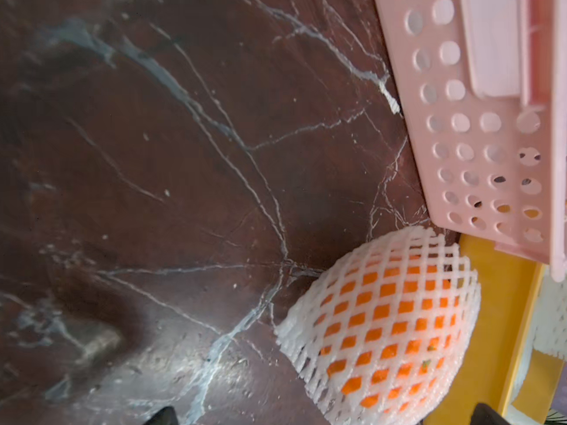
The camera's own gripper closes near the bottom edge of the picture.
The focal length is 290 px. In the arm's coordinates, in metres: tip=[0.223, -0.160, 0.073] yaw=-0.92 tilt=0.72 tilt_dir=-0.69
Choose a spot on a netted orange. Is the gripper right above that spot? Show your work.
Netted orange: at (386, 335)
Spot straight below the gripper: (241, 334)
Gap right in the picture ≈ 0.038 m
Gap up in the picture ≈ 0.010 m
Picture right, in the arm's axes = (cos(yaw), sin(yaw)) = (cos(-0.92), sin(-0.92)) = (0.606, -0.796)
Picture up, in the arm's axes = (-sin(yaw), cos(yaw)) = (0.796, 0.606)
Move = gap right · picture right + gap up · picture up = 0.038 · (0.606, -0.796) + 0.010 · (0.796, 0.606) = (0.031, -0.024) m
Target = tip + move = (0.223, -0.160) + (0.031, -0.024) = (0.254, -0.184) m
Length of the move = √(0.031² + (-0.024)²) = 0.039 m
Lined up (within 0.02 m)? 0.039 ≥ 0.02, so no
